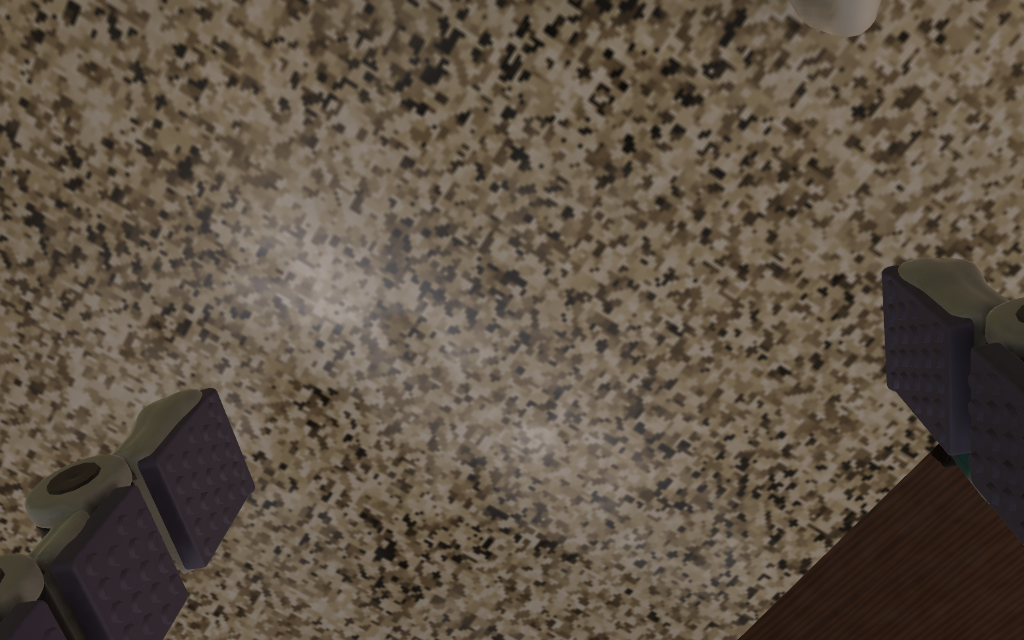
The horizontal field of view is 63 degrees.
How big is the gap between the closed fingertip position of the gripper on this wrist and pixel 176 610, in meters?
0.069

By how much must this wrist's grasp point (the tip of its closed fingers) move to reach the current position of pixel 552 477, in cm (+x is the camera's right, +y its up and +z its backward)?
(1.1, -5.6, -20.8)

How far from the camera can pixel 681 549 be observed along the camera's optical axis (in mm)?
369

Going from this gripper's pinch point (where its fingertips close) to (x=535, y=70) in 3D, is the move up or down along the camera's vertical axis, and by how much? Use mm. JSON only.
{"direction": "up", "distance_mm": 98}

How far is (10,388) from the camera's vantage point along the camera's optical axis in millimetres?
351

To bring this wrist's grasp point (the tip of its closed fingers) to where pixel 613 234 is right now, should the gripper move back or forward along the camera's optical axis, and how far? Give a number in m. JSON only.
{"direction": "forward", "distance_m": 0.163}

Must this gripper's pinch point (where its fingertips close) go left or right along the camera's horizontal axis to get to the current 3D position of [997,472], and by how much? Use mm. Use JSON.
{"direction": "right", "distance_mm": 57}

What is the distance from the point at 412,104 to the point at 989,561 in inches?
61.55

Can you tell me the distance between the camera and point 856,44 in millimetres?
282

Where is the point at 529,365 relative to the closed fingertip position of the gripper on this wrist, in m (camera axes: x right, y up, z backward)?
(0.001, -0.007, -0.187)

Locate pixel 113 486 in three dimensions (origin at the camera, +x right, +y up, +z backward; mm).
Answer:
(-60, -25, -126)

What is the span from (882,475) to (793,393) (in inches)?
2.22

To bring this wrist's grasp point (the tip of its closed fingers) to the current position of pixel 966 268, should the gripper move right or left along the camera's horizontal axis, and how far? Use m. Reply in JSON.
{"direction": "right", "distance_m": 0.064}

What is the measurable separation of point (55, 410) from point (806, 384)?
0.311 m

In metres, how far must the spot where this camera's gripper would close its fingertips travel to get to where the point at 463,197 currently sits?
0.171

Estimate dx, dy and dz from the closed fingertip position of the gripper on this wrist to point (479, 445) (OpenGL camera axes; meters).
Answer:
(-0.019, -0.041, -0.203)

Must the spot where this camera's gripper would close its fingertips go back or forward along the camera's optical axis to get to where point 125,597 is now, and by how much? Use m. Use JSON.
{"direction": "back", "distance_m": 0.031}

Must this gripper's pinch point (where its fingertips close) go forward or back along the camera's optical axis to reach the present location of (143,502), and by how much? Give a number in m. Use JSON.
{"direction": "back", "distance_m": 0.024}

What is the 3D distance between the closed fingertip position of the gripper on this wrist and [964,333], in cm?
6.7

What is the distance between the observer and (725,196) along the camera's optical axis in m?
0.305
